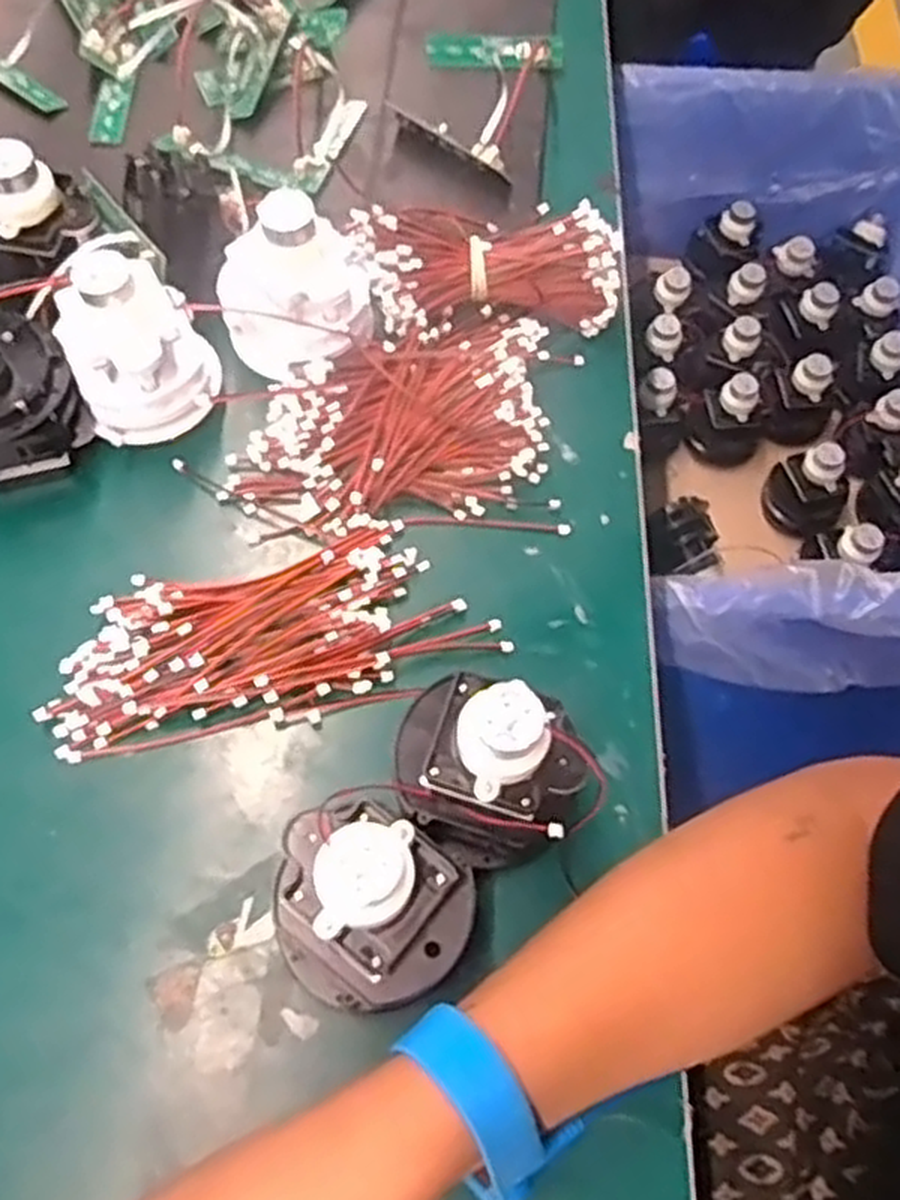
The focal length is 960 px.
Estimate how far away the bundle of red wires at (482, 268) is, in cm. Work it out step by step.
Edge pixels: (353, 254), (621, 246)
Physical size ≈ 13.4 cm
Apparent size = √((621 − 353)² + (254 − 246)²) = 268 px
Distance = focal length × physical size ÷ apparent size = 960 × 13.4 ÷ 268 = 48.0 cm
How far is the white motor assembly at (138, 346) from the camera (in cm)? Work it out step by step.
Edge pixels: (89, 245), (172, 441)
Physical size ≈ 9.6 cm
Apparent size = √((172 − 89)² + (441 − 245)²) = 213 px
Distance = focal length × physical size ÷ apparent size = 960 × 9.6 ÷ 213 = 43.3 cm
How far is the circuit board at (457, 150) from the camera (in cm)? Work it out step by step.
Edge pixels: (392, 114), (505, 169)
Physical size ≈ 7.0 cm
Apparent size = √((505 − 392)² + (169 − 114)²) = 126 px
Distance = focal length × physical size ÷ apparent size = 960 × 7.0 ÷ 126 = 53.3 cm
